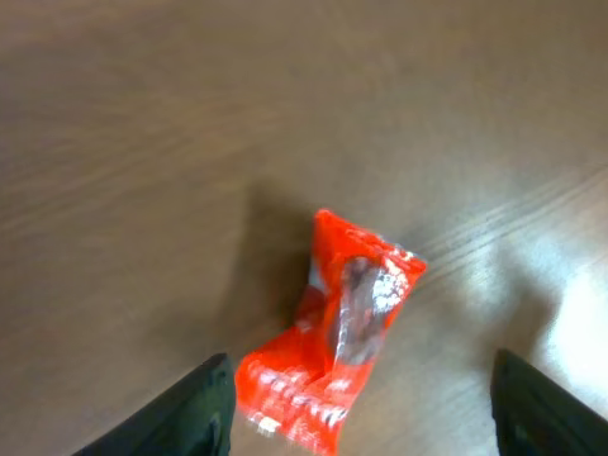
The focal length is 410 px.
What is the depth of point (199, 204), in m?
0.291
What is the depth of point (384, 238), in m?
0.338
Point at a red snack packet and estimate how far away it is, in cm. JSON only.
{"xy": [302, 378], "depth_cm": 27.2}
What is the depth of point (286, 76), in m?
0.306
